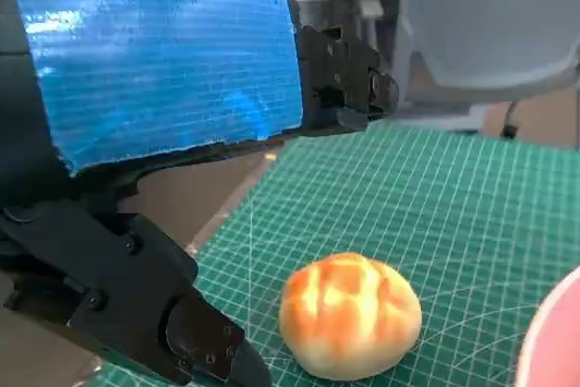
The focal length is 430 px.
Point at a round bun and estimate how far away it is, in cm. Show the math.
Location: (349, 316)
Endpoints: (286, 347), (410, 285)
Span in the image = √((410 - 286)² + (347 - 285)²) = 139 px
Physical span ≈ 7.4 cm
Distance = focal length × physical span / span in the image = 430 × 7.4 / 139 = 22.9 cm
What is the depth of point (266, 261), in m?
0.30
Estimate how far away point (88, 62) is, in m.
0.05
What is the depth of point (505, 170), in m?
0.34
